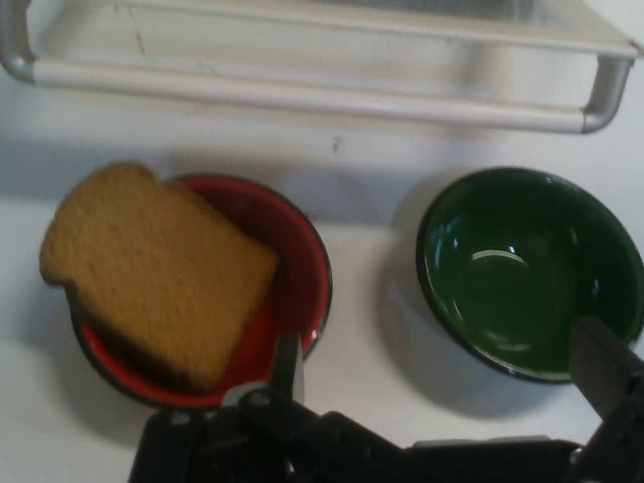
- For this image, determine the depth of the spot at pixel (513, 63).
- The spot at pixel (513, 63) sits about 56.3cm away.
- What's the as-the-crow-flies distance from the spot at pixel (386, 296) to the spot at pixel (459, 347)?
- Roughly 6.2cm in a straight line.
- The spot at pixel (386, 296): less than 20cm from camera?
- No
- Next, the distance between the spot at pixel (513, 63) and the spot at pixel (296, 90).
- They're about 27.8cm apart.
